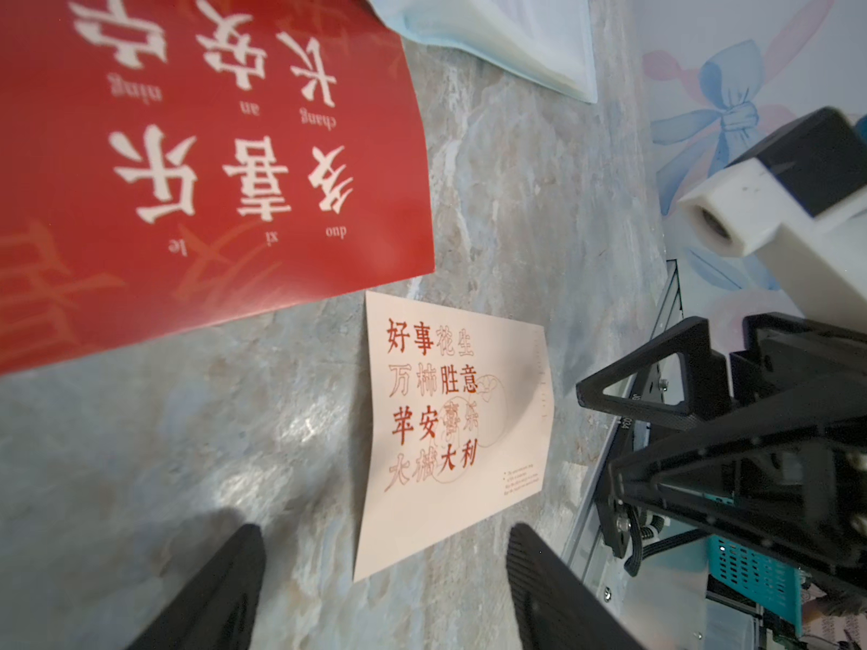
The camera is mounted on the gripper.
Input: Which way across the photo must the red card located at column 146, row 168 be dragged so that it reaches the whitish-backed card located at column 460, row 366? Answer right or left.
Output: right
Input: Which way, closer to the camera or farther from it, must the whitish-backed card located at column 460, row 366 be carried to arrive at the red card located at column 146, row 168?
Output: closer
Input: For moving the red card located at column 146, row 168 to the whitish-backed card located at column 460, row 366, state the direction in the image: up or down.
Output: down
